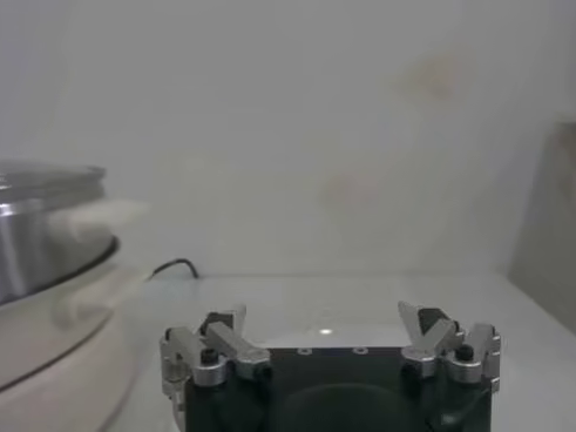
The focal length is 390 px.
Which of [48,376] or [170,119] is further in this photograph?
[170,119]

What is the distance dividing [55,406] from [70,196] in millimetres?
154

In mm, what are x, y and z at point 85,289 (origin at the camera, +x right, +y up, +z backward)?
(-152, -55, -297)

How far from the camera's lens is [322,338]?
18.15 inches

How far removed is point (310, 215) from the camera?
2.059 ft

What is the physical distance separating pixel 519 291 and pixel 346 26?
458mm

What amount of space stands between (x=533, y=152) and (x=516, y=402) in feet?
1.303

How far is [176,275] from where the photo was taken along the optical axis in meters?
0.672

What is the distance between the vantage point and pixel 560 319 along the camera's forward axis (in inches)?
24.82

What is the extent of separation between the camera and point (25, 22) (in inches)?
23.65

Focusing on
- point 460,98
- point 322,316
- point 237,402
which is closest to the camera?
point 237,402

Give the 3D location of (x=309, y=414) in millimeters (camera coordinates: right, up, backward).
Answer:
(7, -65, -125)

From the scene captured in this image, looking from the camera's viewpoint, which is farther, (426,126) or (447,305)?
(426,126)

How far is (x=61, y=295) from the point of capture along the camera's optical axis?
0.921 feet

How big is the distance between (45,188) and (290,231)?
402 millimetres

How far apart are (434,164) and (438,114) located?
7.6 cm

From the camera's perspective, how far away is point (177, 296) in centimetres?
60.1

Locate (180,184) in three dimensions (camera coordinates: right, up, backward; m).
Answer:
(-0.173, 0.050, -0.636)

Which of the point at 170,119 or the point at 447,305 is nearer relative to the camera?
the point at 447,305

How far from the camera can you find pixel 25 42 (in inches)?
23.98

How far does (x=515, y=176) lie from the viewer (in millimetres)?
588

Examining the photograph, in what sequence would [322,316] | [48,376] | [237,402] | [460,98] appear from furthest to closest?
[460,98] → [322,316] → [48,376] → [237,402]

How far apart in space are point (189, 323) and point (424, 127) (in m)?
0.439
